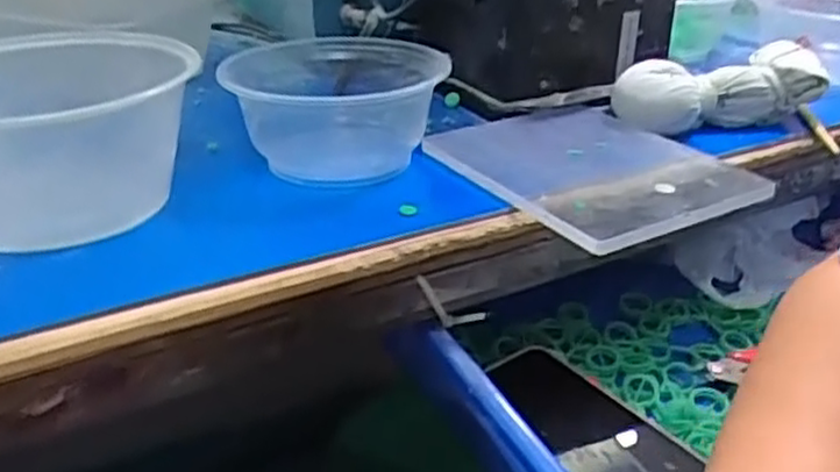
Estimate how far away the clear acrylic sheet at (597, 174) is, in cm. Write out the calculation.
Edge pixels: (423, 142), (774, 192)
Physical size ≈ 21.3 cm
Apparent size = √((774 - 423)² + (192 - 142)²) = 355 px
Focal length ≈ 810 px
Depth = focal length · physical size / apparent size = 810 · 21.3 / 355 = 48.6 cm
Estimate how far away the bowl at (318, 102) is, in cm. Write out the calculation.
Edge pixels: (214, 73), (450, 73)
Physical size ≈ 14.9 cm
Apparent size = 450 - 214 = 236 px
Depth = focal length · physical size / apparent size = 810 · 14.9 / 236 = 51.1 cm
